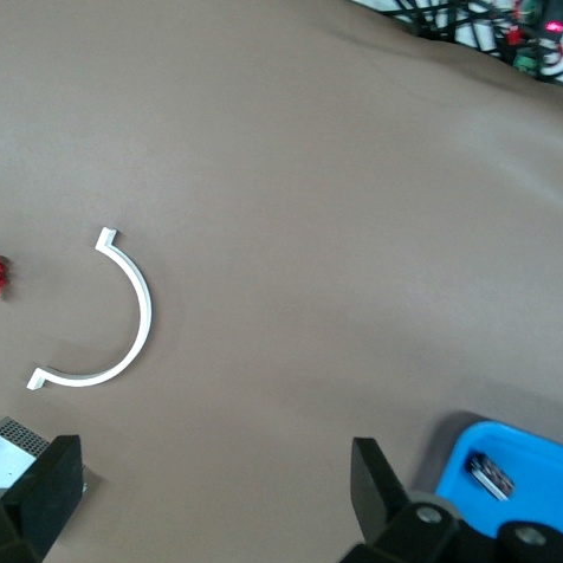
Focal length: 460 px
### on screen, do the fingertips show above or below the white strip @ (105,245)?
below

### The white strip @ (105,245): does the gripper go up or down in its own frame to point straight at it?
up

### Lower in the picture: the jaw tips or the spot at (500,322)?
the jaw tips

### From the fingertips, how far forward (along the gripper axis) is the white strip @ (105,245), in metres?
0.336

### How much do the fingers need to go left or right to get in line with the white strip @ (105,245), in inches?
left: 5.5

